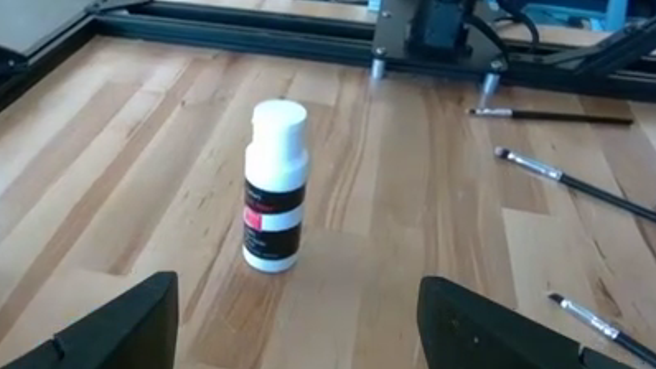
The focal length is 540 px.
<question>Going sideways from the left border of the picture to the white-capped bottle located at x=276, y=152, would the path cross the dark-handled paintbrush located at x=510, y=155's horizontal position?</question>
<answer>no</answer>
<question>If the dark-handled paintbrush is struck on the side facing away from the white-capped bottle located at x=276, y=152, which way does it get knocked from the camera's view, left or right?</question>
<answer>left</answer>
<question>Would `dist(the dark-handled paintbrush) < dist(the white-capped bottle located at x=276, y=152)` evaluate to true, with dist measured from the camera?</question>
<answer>no</answer>
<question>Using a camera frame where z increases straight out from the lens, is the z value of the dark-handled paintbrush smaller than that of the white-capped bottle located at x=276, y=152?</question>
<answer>no</answer>
